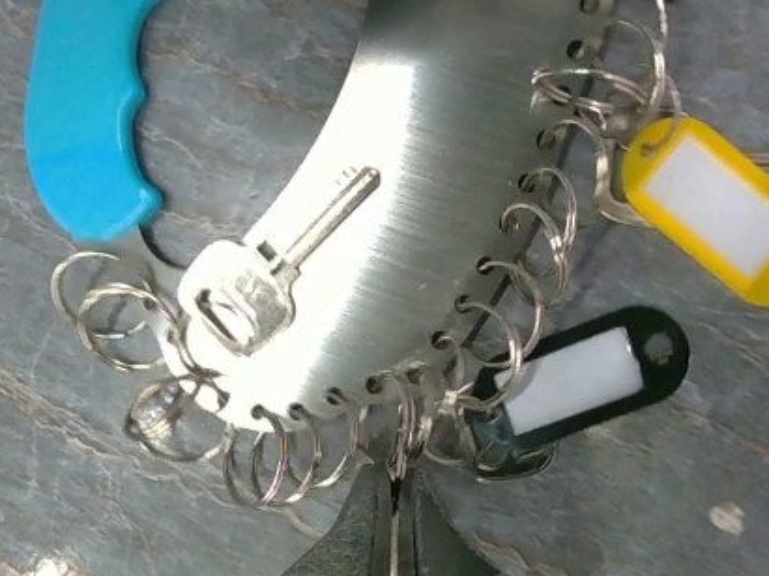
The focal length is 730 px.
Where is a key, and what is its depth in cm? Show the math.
Location: (244, 303)
Opposite edges: (208, 326), (365, 169)
Size in the image = √((365 - 208)² + (326 - 169)²) = 222 px
True size ≈ 5.0 cm
Depth = focal length × true size / size in the image = 730 × 5.0 / 222 = 16.4 cm
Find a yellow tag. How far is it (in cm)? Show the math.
Location: (693, 184)
Opposite edges: (692, 255), (761, 171)
Size in the image = √((761 - 692)² + (255 - 171)²) = 109 px
True size ≈ 2.2 cm
Depth = focal length × true size / size in the image = 730 × 2.2 / 109 = 14.7 cm
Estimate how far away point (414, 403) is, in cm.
16.4
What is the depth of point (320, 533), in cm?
17.6
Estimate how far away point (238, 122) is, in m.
0.166
